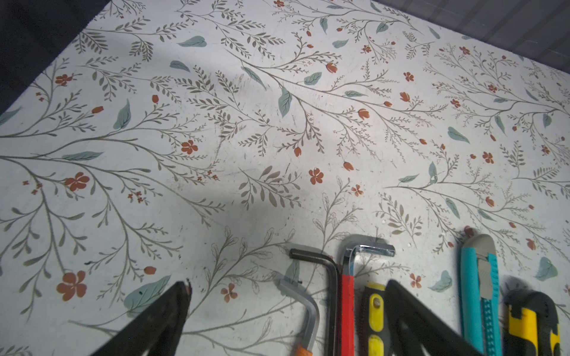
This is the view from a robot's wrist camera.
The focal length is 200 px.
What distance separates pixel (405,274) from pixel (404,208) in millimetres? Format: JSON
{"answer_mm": 61}

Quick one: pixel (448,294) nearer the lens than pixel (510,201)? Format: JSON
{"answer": true}

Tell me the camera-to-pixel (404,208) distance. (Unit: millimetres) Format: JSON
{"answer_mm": 212}

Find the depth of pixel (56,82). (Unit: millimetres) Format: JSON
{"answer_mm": 195}

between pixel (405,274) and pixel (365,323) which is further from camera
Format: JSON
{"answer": "pixel (405,274)"}

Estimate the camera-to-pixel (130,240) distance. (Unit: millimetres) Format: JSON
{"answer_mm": 159}

